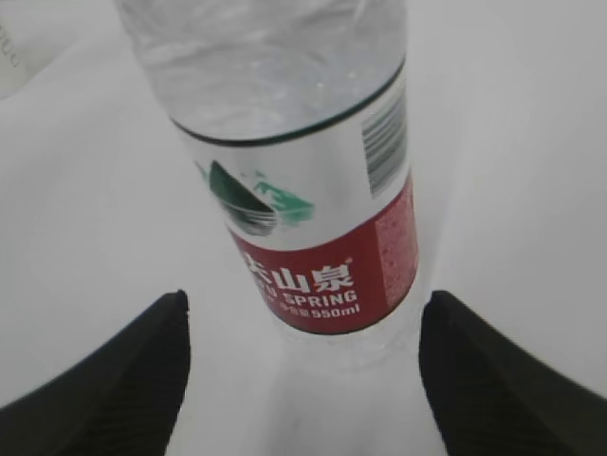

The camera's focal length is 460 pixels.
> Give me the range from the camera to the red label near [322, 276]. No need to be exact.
5 in
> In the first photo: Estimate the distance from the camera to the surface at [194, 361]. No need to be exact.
8 in
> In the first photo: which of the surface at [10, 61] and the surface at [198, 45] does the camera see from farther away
The surface at [10, 61]
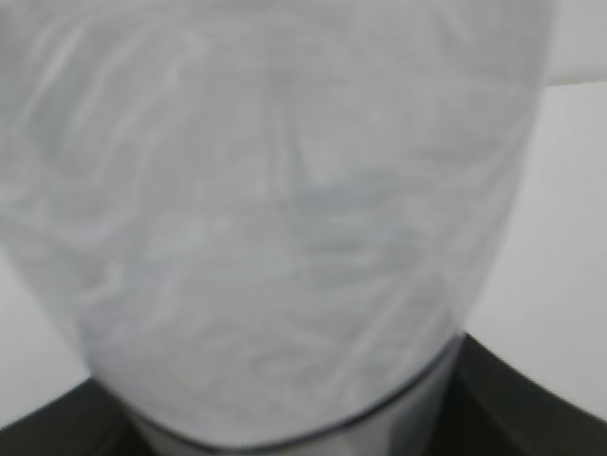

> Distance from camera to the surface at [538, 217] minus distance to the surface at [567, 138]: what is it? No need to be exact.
-2 in
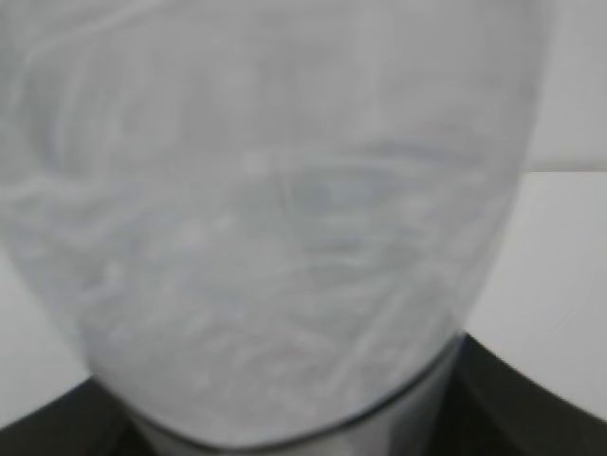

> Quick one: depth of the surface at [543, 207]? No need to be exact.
13 in
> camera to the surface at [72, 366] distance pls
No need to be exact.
10 in
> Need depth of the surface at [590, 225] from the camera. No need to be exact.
13 in
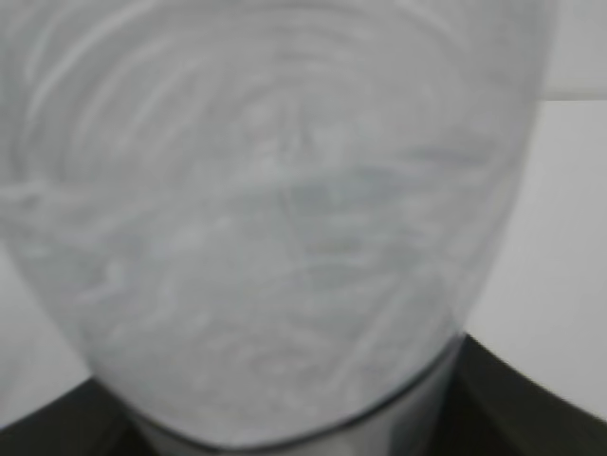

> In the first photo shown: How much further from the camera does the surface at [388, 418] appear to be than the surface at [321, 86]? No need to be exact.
3 in
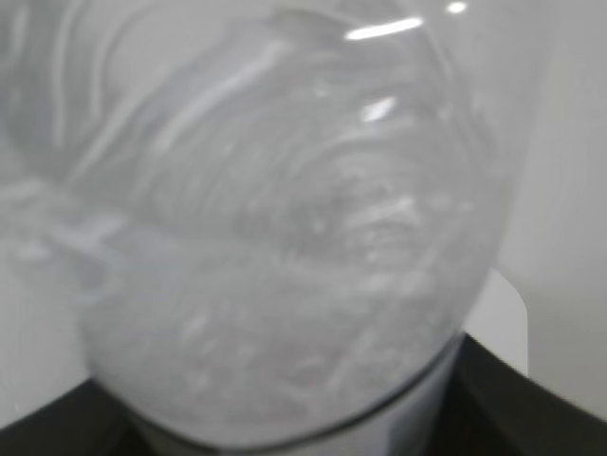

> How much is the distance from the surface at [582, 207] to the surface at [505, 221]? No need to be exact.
3 in
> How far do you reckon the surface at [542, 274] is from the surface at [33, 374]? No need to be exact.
19 in
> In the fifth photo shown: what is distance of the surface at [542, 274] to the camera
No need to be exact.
20 in
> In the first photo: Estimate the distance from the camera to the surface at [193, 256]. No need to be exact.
10 in
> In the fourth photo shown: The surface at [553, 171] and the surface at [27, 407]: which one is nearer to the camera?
The surface at [27, 407]
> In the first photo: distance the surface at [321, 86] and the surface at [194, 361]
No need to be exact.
6 in
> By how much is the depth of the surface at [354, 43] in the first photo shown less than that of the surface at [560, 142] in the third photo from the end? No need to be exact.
10 in
